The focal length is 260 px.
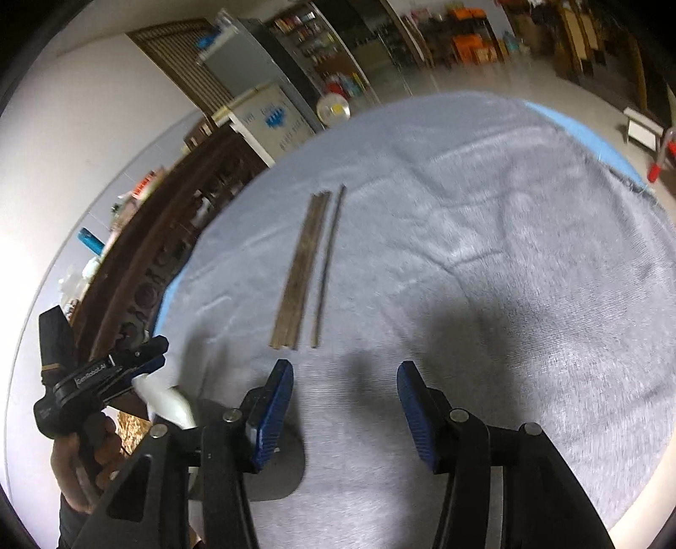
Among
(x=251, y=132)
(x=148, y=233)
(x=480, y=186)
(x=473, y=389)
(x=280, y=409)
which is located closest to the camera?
(x=280, y=409)

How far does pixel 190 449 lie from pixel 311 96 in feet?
10.733

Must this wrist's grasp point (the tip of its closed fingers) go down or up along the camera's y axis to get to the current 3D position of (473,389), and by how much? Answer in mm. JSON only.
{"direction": "down", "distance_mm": 23}

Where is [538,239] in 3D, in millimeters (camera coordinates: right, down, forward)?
(163, -48, 167)

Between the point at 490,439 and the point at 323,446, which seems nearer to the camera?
the point at 490,439

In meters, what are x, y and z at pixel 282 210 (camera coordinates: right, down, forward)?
(-0.102, -0.149, 0.418)

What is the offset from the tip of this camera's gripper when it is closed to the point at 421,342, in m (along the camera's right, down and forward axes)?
(0.057, -0.003, 0.054)

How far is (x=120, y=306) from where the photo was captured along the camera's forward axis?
410mm

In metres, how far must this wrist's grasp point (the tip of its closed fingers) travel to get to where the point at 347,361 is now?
0.079

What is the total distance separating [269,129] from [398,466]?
2.096 meters

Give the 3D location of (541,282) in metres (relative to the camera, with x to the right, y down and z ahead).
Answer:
(0.148, -0.011, 0.151)

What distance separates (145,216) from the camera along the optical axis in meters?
0.478

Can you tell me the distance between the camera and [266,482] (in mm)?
143

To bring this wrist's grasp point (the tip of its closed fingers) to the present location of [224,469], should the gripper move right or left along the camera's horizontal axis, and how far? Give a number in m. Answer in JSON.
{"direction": "left", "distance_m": 0.033}

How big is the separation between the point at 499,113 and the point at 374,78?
4726mm

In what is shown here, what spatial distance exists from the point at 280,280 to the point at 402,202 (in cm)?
17.2

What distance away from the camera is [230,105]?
1.224 m

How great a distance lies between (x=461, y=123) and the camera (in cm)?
30.7

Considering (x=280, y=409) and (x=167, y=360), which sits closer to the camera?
(x=280, y=409)

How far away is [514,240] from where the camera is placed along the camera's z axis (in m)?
0.179

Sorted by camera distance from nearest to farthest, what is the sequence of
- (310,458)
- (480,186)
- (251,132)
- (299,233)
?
1. (310,458)
2. (480,186)
3. (299,233)
4. (251,132)

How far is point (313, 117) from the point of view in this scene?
7.424 feet

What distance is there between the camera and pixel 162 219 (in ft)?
1.714

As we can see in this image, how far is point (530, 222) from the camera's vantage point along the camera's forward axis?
17.7 centimetres

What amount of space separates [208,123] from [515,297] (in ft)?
4.998

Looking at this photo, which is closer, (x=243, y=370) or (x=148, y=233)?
(x=243, y=370)

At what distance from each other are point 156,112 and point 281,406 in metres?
2.455
